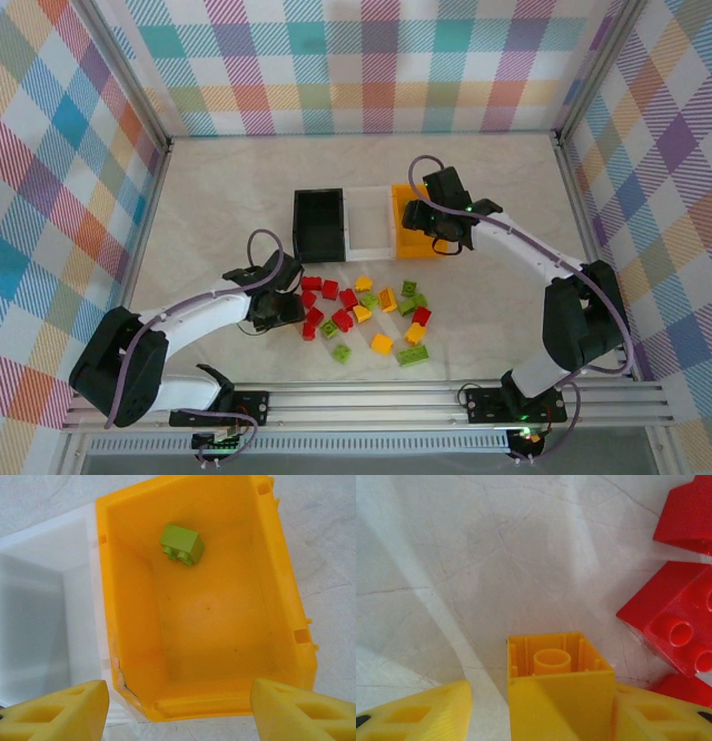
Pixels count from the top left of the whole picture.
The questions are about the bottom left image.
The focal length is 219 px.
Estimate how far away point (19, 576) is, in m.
0.21
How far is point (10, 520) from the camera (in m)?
0.31
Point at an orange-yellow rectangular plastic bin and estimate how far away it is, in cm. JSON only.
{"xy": [211, 636], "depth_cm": 20.3}
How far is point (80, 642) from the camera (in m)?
0.25
